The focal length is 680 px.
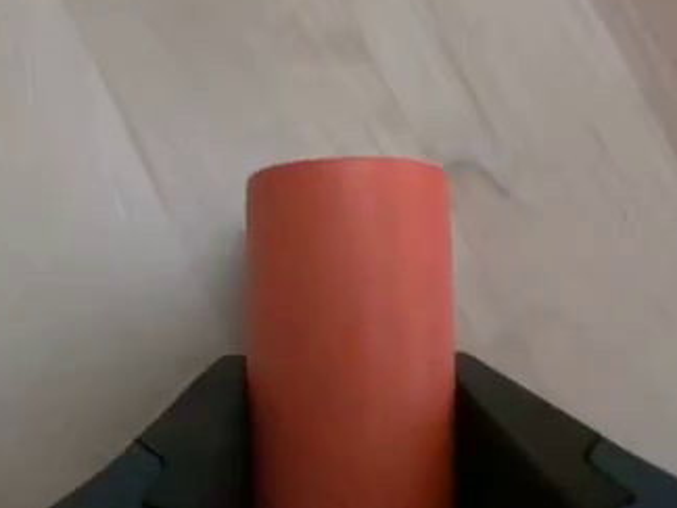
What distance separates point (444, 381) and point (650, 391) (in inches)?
2.34

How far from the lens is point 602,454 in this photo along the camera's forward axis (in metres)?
0.07

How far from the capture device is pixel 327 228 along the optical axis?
0.273 ft

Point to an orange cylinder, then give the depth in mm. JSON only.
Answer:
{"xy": [349, 412], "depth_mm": 81}

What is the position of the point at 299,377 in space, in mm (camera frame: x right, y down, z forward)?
(-5, 15, 82)

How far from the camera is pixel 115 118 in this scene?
117 mm

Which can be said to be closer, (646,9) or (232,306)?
(232,306)

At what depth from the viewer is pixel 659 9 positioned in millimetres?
143

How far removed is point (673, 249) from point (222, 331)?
0.283 ft

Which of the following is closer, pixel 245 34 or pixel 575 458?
pixel 575 458

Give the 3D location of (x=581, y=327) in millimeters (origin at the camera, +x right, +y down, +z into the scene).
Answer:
(44, 13, 127)

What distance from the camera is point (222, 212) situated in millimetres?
118

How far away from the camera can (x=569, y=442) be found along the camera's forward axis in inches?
3.06

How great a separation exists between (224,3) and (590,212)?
7.9cm

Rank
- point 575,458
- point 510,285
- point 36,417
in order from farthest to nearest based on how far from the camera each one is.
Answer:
1. point 510,285
2. point 36,417
3. point 575,458

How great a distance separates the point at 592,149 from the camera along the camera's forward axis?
0.441ft

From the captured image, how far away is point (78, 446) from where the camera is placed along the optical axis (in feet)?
0.35

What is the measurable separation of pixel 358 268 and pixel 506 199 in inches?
2.20
